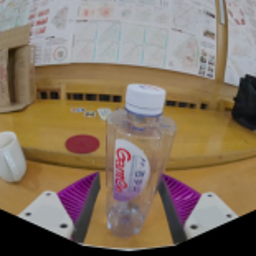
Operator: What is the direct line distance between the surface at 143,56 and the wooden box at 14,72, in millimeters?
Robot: 678 mm
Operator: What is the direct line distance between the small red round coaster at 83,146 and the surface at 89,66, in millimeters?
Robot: 505 mm
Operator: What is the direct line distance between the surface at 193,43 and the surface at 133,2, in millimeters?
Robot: 408 mm
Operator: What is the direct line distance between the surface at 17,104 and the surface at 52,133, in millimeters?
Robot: 397 mm
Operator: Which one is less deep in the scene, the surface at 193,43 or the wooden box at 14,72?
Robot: The wooden box at 14,72
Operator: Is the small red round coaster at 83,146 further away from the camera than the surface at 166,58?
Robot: No
